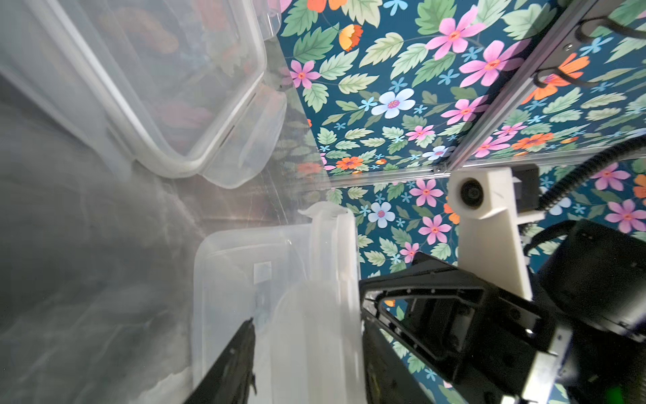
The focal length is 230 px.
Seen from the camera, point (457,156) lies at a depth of 64.7 cm.
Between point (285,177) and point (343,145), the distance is 36.9 cm.
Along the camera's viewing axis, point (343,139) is 57.9 cm out.
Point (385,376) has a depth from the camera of 6.9 cm.
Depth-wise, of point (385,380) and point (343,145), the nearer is point (385,380).
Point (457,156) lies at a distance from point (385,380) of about 72.2 cm.
